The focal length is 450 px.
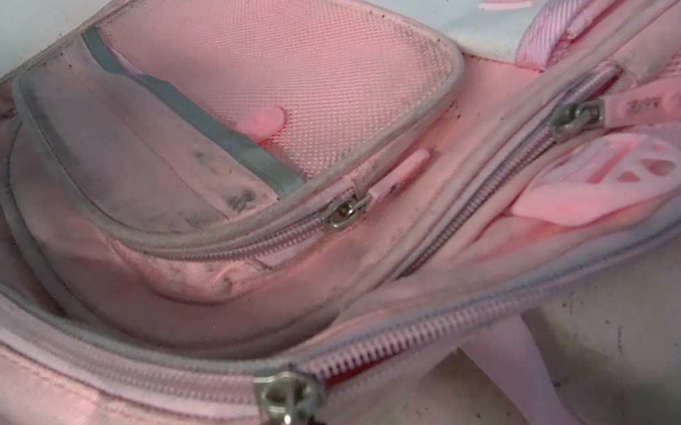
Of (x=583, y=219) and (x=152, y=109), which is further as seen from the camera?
(x=152, y=109)

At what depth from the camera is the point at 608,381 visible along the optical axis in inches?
6.93

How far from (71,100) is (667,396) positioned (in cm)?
28.0

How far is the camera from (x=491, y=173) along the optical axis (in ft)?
0.503

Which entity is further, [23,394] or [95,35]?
[95,35]

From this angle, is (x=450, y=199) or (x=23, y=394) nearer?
(x=23, y=394)

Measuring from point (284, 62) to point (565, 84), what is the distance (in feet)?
0.395

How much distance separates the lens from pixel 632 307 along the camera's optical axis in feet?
0.610

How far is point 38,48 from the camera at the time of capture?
41.0cm

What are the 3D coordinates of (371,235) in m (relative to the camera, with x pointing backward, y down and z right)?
(-0.158, 0.007, 0.010)

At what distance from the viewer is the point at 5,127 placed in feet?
0.717

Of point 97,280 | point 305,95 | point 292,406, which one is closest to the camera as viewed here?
point 292,406

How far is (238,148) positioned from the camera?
0.187 meters

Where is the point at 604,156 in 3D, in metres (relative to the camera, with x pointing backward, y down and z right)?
(-0.143, -0.016, 0.076)

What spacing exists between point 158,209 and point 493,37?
0.150m

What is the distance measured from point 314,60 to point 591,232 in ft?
0.441

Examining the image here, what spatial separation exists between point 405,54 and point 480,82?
3.3 cm

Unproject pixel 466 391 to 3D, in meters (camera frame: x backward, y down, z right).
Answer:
(-0.184, 0.063, 0.047)

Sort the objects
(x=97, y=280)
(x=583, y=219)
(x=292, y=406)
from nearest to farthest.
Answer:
(x=292, y=406)
(x=583, y=219)
(x=97, y=280)

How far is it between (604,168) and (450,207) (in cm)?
4.3

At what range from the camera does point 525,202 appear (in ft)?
0.481

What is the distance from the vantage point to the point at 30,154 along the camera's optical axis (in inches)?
7.89

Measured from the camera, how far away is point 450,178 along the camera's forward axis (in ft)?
0.510
